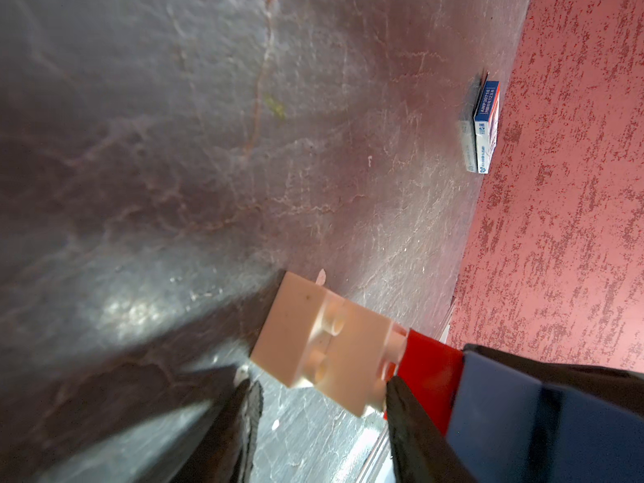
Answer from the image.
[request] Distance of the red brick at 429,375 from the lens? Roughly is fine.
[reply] 92mm
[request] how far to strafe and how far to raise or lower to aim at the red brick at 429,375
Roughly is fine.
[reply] right by 36mm / up by 8mm
